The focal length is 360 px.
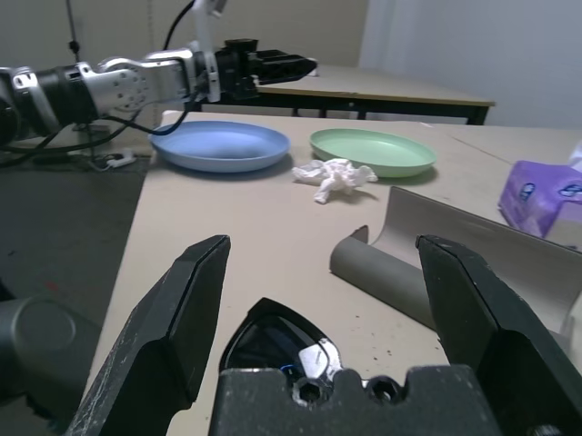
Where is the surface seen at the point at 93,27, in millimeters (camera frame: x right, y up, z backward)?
(-1114, 1083, -2033)

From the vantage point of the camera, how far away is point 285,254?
292 millimetres

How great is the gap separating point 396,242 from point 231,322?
0.175 metres

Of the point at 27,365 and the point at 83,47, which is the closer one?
the point at 27,365

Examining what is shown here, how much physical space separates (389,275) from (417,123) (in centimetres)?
70.8

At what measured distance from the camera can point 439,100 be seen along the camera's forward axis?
1.351m

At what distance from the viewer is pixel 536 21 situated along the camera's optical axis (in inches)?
60.59

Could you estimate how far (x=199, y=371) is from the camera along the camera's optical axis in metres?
0.094

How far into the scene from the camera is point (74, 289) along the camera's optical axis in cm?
131.5

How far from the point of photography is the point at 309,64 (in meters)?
0.425

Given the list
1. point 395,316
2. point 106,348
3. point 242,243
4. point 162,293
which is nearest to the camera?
point 162,293

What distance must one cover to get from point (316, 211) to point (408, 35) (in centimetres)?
230.4

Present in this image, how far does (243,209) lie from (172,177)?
0.348ft

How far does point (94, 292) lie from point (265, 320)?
1318 millimetres

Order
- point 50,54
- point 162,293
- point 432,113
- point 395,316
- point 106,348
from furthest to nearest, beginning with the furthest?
point 50,54, point 432,113, point 395,316, point 106,348, point 162,293

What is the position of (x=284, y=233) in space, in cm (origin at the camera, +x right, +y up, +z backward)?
(-0.3, -1.5, -32.1)

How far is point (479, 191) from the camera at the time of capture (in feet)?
1.584

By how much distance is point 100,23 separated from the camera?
202.9 cm

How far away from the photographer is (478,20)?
1.790 metres

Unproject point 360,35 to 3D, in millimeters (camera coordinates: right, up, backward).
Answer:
(487, 1211, -2388)

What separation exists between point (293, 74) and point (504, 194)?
28.7cm

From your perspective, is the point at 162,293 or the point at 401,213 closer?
the point at 162,293

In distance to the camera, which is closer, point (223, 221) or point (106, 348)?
point (106, 348)
